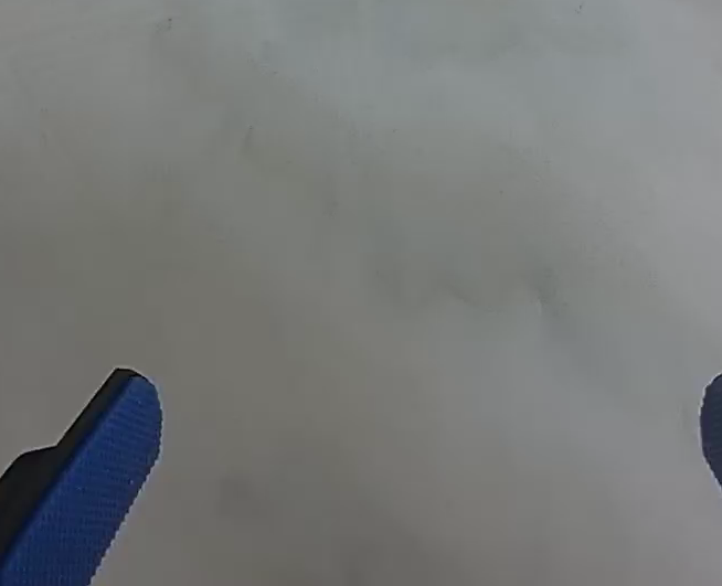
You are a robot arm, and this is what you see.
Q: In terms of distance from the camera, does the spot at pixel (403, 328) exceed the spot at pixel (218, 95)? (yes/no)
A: No
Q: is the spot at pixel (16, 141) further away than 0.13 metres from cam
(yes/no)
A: Yes
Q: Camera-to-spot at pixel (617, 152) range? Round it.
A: Approximately 0.25 metres.
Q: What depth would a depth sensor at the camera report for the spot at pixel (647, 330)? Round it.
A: Approximately 0.22 metres.
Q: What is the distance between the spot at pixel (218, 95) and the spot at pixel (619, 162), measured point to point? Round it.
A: Somewhere around 0.17 metres.
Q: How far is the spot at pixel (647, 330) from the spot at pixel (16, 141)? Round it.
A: That's roughly 0.27 metres.
